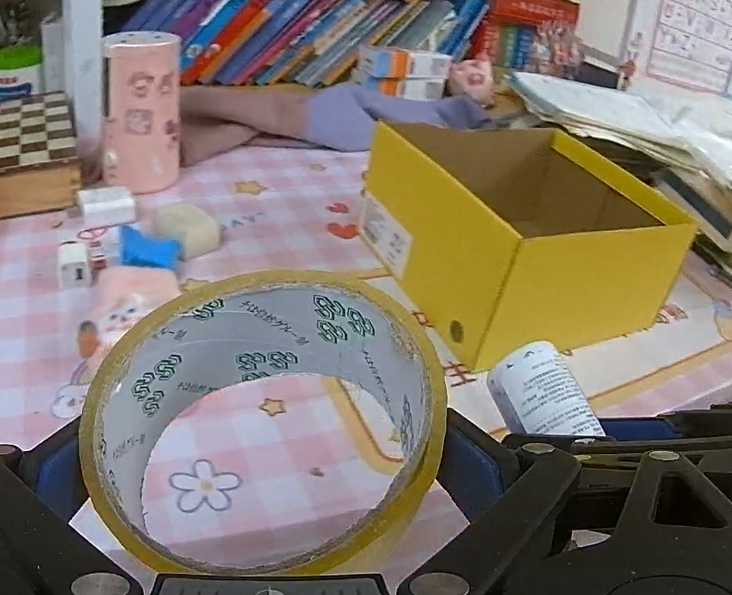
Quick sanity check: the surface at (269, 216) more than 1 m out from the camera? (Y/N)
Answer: N
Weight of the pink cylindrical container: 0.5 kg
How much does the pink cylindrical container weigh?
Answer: 0.5 kg
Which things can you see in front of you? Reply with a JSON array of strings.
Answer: ["roll of tape", "open yellow box", "pink cylindrical container", "white cylinder with printed text", "checkered wooden box", "small blue object", "row of books", "stack of papers", "pink checked tablecloth"]
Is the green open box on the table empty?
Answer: The open box is yellow, not green.
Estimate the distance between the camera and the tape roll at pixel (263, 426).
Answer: around 0.355 m
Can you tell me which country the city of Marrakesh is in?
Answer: Marrakesh is in Morocco.
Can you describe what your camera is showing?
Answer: My gripper is at a roll of tape over a cluttered table with a pink checked cloth, with an open yellow box, small items and a row of books behind it.
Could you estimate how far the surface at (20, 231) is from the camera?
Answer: around 0.479 m
